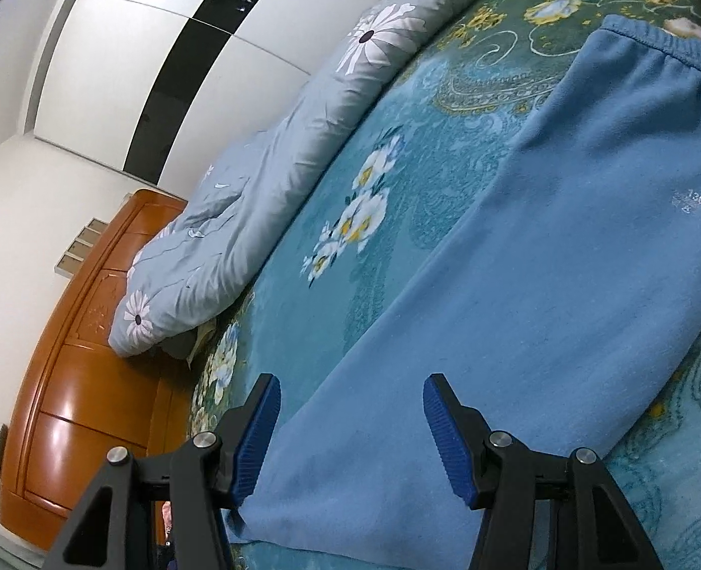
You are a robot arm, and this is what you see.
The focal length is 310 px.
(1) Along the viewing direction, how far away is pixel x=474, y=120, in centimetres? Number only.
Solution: 23.8
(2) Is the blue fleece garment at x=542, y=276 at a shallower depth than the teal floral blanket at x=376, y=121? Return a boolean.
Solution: True
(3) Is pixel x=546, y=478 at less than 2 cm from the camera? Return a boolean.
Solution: False
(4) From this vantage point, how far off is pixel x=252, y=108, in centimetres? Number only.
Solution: 143.7
